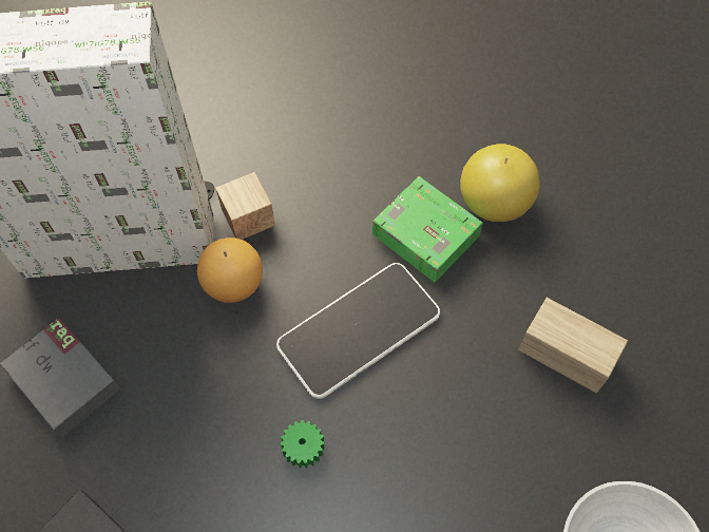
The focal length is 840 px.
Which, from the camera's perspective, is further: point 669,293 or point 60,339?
point 669,293

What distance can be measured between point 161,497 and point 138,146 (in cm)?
31.9

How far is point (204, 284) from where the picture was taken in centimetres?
81.6

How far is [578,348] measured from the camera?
77.9cm

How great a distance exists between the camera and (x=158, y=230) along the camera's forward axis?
2.638 feet

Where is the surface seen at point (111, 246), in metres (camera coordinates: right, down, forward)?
(-0.240, -0.019, 0.822)

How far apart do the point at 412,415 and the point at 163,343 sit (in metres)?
0.255

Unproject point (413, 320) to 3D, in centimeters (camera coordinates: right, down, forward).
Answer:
(5.8, 5.4, 83.3)

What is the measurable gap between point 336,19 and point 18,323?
0.514m

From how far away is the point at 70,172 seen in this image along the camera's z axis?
70.6cm

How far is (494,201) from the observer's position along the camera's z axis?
0.840m

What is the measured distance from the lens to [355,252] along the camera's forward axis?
87.7 centimetres

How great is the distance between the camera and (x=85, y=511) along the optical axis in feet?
2.408

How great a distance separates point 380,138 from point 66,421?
0.447 m

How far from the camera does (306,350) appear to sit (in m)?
0.818

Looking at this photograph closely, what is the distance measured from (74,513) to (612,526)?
47.4 centimetres

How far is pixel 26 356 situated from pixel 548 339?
0.493 metres

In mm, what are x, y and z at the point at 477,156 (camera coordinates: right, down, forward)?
(125, -111, 856)

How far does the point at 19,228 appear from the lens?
777 millimetres
